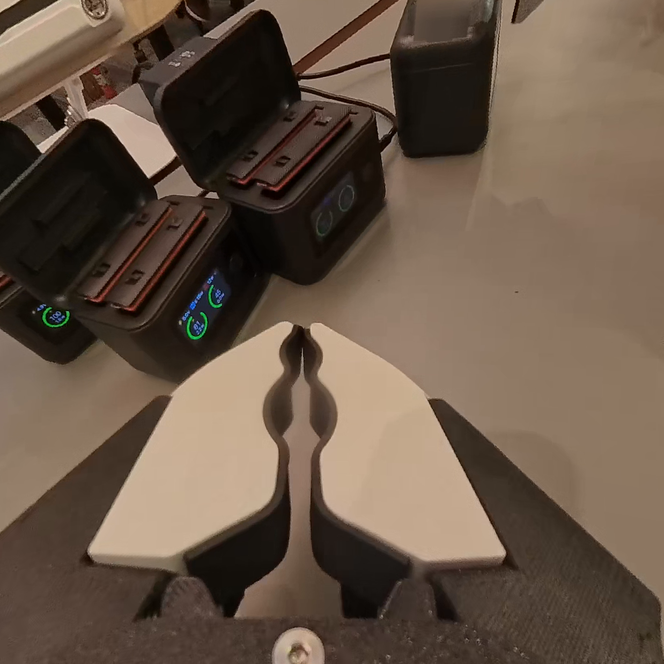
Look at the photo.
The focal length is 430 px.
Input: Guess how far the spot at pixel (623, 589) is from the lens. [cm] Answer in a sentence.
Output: The camera sees the spot at pixel (623, 589) at a depth of 12.0 centimetres.
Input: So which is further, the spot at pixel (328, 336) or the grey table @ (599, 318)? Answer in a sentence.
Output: Measured from the camera, the farther of the spot at pixel (328, 336) and the grey table @ (599, 318) is the grey table @ (599, 318).
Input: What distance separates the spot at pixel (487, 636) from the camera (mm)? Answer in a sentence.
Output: Measured from the camera, the spot at pixel (487, 636) is 50 millimetres away.
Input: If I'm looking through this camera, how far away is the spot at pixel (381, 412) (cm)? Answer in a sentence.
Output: From where the picture was taken, the spot at pixel (381, 412) is about 9.1 centimetres away.
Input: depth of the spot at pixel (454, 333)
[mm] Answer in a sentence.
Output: From the lens, the spot at pixel (454, 333) is about 187 millimetres away.
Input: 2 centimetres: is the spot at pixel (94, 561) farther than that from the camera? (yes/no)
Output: Yes.
